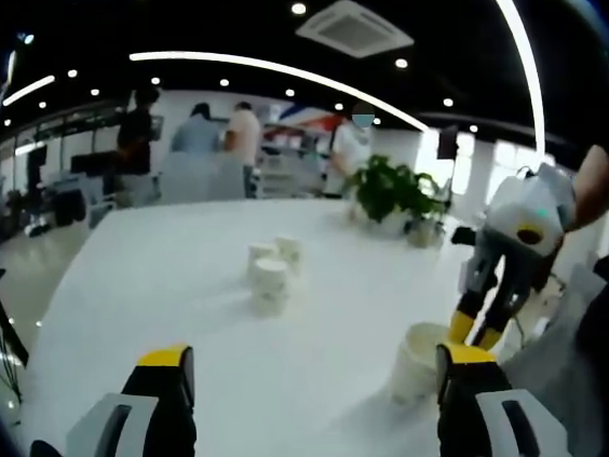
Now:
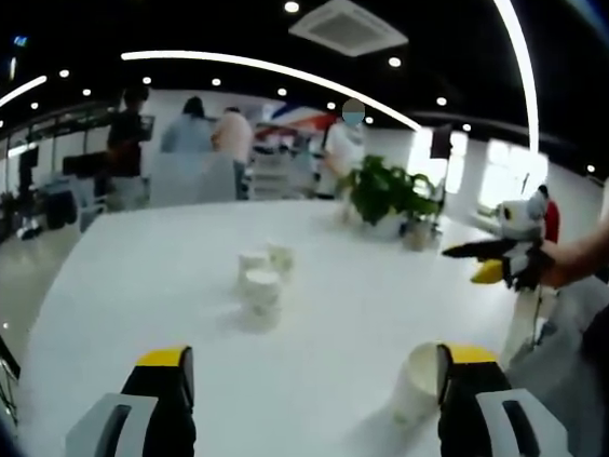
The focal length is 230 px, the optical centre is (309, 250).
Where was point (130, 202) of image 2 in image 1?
[139, 199]
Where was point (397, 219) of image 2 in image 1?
[402, 217]
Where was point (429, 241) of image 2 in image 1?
[433, 239]
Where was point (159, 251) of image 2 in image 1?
[170, 245]
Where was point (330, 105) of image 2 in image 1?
[338, 106]
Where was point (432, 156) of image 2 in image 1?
[439, 156]
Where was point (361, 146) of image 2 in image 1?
[367, 146]
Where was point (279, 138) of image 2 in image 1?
[287, 139]
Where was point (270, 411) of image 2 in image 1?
[275, 390]
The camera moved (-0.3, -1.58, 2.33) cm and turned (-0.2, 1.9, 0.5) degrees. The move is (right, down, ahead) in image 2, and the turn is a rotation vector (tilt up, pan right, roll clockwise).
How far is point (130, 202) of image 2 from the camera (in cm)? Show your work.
In image 1: (139, 199)
Lens distortion: too large to triangulate
Depth by eye ≈ 149.9 cm
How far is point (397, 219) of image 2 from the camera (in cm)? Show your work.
In image 1: (402, 217)
Lens distortion: too large to triangulate
Depth by eye ≈ 83.6 cm
